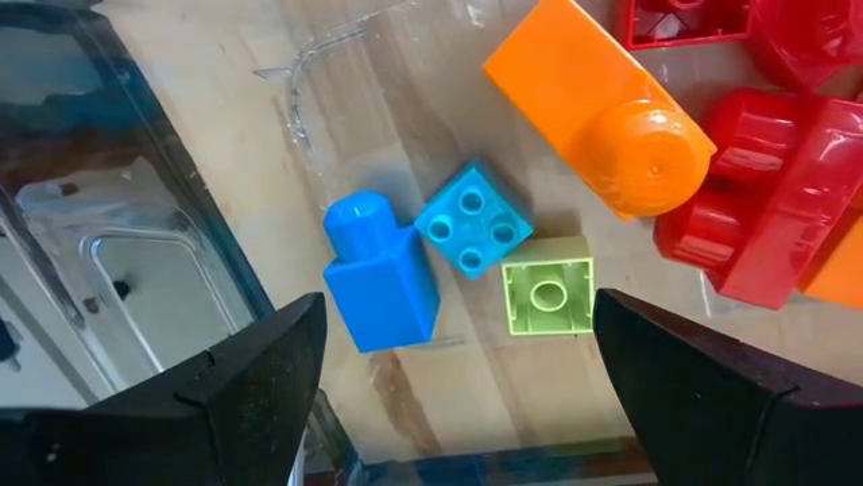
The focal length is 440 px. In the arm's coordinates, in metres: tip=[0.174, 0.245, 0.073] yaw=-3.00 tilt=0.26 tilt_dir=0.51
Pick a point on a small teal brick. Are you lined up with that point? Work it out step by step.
Small teal brick: pixel (471, 222)
Where the gripper would land: (496, 228)
Error right in the picture ≈ -0.010 m
Error up in the picture ≈ 0.001 m
Picture right, in the arm's axes = (cos(yaw), sin(yaw)) = (cos(-3.00), sin(-3.00)) = (-0.990, -0.141)
Picture up, in the arm's axes = (-sin(yaw), cos(yaw)) = (0.141, -0.990)
Move = error right * picture right + error up * picture up = -0.010 * (-0.990, -0.141) + 0.001 * (0.141, -0.990) = (0.010, 0.000) m
New position = tip + move = (0.174, 0.245) + (0.010, 0.000) = (0.184, 0.245) m
Distance to move = sqrt(0.010^2 + 0.000^2) = 0.010 m
Lined up (within 0.02 m)? 0.010 < 0.02, so yes
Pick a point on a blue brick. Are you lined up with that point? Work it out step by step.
Blue brick: pixel (378, 276)
Where the gripper would land: (496, 228)
Error right in the picture ≈ -0.042 m
Error up in the picture ≈ -0.019 m
Picture right, in the arm's axes = (cos(yaw), sin(yaw)) = (cos(-3.00), sin(-3.00)) = (-0.990, -0.141)
Picture up, in the arm's axes = (-sin(yaw), cos(yaw)) = (0.141, -0.990)
Move = error right * picture right + error up * picture up = -0.042 * (-0.990, -0.141) + (-0.019) * (0.141, -0.990) = (0.039, 0.025) m
New position = tip + move = (0.174, 0.245) + (0.039, 0.025) = (0.213, 0.270) m
Distance to move = sqrt(0.039^2 + 0.025^2) = 0.046 m
Lined up (within 0.02 m)? 0.046 >= 0.02, so no
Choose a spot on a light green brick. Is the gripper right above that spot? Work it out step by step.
Light green brick: pixel (549, 293)
Where the gripper would land: (496, 228)
Error right in the picture ≈ 0.022 m
Error up in the picture ≈ -0.026 m
Picture right, in the arm's axes = (cos(yaw), sin(yaw)) = (cos(-3.00), sin(-3.00)) = (-0.990, -0.141)
Picture up, in the arm's axes = (-sin(yaw), cos(yaw)) = (0.141, -0.990)
Move = error right * picture right + error up * picture up = 0.022 * (-0.990, -0.141) + (-0.026) * (0.141, -0.990) = (-0.025, 0.023) m
New position = tip + move = (0.174, 0.245) + (-0.025, 0.023) = (0.149, 0.268) m
Distance to move = sqrt((-0.025)^2 + 0.023^2) = 0.034 m
Lined up (within 0.02 m)? 0.034 >= 0.02, so no
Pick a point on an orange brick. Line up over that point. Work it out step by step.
Orange brick: pixel (602, 110)
Where the gripper would land: (496, 228)
Error right in the picture ≈ 0.027 m
Error up in the picture ≈ 0.045 m
Picture right, in the arm's axes = (cos(yaw), sin(yaw)) = (cos(-3.00), sin(-3.00)) = (-0.990, -0.141)
Picture up, in the arm's axes = (-sin(yaw), cos(yaw)) = (0.141, -0.990)
Move = error right * picture right + error up * picture up = 0.027 * (-0.990, -0.141) + 0.045 * (0.141, -0.990) = (-0.020, -0.048) m
New position = tip + move = (0.174, 0.245) + (-0.020, -0.048) = (0.154, 0.197) m
Distance to move = sqrt((-0.020)^2 + (-0.048)^2) = 0.052 m
Lined up before the move (within 0.02 m)? 0.052 >= 0.02, so no
